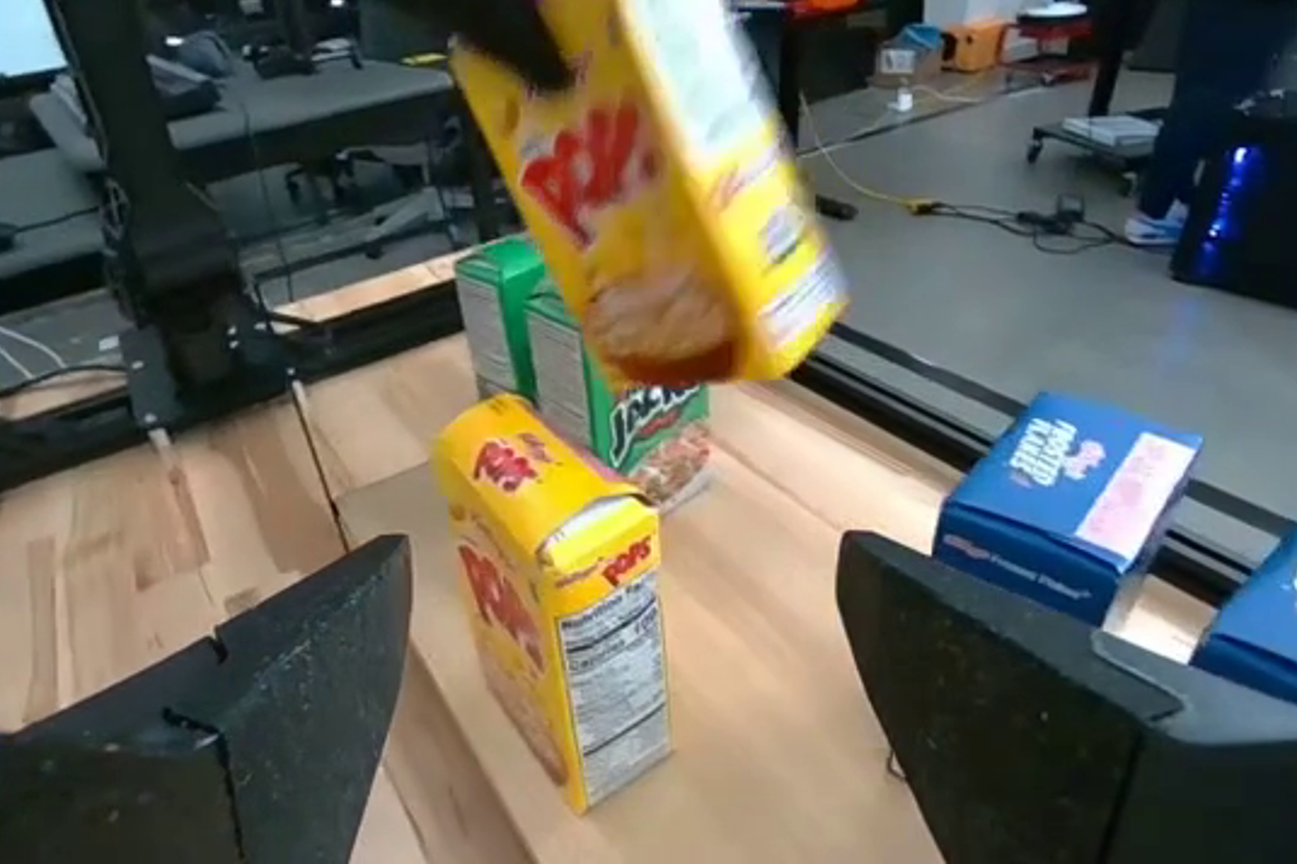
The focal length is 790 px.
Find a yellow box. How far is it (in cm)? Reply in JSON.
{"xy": [552, 521], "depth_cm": 21.1}
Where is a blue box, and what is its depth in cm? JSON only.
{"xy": [1053, 523], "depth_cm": 19.3}
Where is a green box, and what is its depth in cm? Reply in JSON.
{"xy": [644, 429], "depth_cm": 36.6}
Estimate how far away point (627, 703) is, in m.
0.25
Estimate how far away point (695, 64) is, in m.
0.21
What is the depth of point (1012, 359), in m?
2.33
